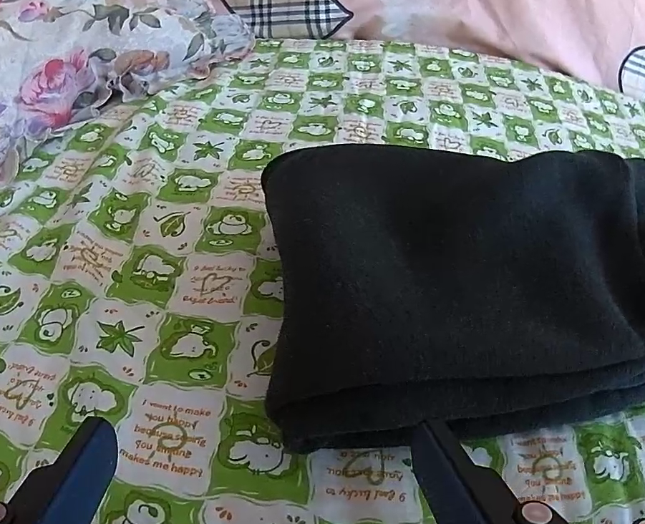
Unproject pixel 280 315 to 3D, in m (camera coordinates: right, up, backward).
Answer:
(-0.021, -0.027, -0.220)

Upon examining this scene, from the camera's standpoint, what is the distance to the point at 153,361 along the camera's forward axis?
189mm

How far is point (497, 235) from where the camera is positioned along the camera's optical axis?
184 millimetres

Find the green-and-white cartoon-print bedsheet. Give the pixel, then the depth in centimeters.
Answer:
(1, 324), 18.7 centimeters

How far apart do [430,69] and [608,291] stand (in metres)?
0.360

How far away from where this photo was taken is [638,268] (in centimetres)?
17.7

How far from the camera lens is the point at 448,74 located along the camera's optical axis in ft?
1.470

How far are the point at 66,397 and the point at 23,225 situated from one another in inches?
5.95

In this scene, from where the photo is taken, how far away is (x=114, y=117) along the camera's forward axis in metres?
0.375

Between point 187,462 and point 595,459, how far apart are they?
179mm

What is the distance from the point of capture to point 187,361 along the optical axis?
0.626 ft

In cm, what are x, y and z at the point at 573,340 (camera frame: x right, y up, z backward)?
(10.1, -2.8, -15.2)

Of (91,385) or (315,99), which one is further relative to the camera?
(315,99)

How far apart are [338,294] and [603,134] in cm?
44.0

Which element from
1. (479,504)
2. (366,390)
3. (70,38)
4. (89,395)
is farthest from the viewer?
(70,38)

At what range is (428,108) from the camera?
0.399m

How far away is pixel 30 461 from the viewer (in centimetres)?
13.7

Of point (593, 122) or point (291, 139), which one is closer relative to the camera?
point (291, 139)
